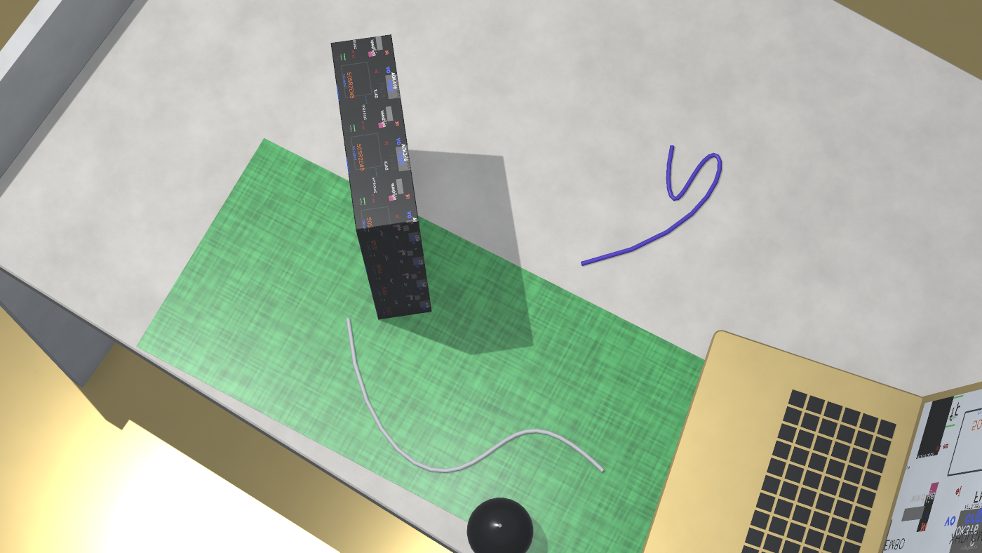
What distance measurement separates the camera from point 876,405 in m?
1.821

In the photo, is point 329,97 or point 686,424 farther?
point 329,97

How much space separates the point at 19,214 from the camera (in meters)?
1.906

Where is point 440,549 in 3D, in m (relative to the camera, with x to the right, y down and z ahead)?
(-0.069, 0.374, 2.423)

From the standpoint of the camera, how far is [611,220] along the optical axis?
1898 mm

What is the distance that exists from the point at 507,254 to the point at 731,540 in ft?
1.251

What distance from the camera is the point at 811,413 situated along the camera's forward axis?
1.819m

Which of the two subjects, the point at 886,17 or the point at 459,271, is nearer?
the point at 459,271

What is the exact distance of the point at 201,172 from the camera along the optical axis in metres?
1.919

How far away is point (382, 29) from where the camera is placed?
1.968m

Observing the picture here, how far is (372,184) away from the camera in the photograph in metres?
1.602

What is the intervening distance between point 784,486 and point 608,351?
0.750 ft

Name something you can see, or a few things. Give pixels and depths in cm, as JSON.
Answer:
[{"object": "ball", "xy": [500, 527], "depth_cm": 173.0}]

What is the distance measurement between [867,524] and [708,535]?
16.2 centimetres

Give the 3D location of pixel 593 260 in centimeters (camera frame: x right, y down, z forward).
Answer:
(10.9, -1.8, 187.9)

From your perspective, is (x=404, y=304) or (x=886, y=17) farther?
(x=886, y=17)

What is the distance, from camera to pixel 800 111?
6.345 ft

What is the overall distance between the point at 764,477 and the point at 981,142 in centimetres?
45.0
